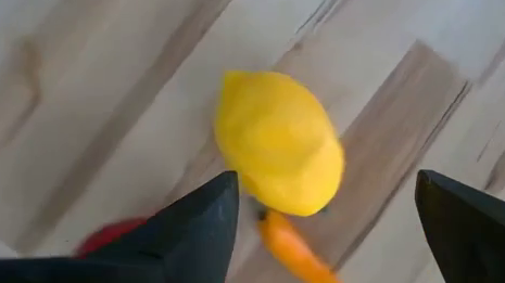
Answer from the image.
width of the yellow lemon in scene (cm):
5.1
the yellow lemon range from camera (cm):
13.6
